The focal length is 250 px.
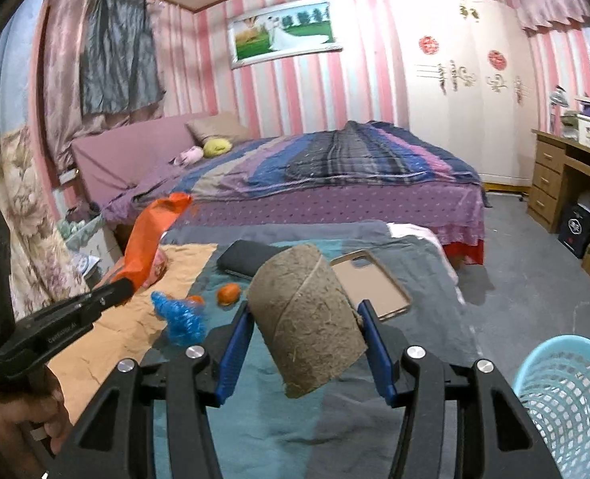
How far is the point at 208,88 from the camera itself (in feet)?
8.496

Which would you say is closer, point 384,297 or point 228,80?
point 384,297

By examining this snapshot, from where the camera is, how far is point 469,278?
96.9 centimetres

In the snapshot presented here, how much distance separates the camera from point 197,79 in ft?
8.113

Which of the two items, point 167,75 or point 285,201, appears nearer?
point 285,201

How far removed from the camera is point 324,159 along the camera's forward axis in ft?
3.449

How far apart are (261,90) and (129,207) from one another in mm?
2125

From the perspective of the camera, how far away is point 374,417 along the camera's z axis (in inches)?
6.94

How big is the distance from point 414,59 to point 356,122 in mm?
952

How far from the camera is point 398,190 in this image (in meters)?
0.840

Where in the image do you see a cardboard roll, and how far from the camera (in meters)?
(308, 317), 0.086 meters

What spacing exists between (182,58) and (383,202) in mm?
2894

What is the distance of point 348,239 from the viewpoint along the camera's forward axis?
450 millimetres

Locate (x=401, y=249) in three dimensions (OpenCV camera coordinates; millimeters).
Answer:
(180, 18, 392)

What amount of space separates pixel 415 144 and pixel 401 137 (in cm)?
38.2

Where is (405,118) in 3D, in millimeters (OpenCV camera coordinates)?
(1087, -1213, 2070)

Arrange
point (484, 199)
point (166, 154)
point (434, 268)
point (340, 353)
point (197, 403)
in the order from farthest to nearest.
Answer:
point (166, 154)
point (484, 199)
point (434, 268)
point (340, 353)
point (197, 403)

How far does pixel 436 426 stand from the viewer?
3.8 cm
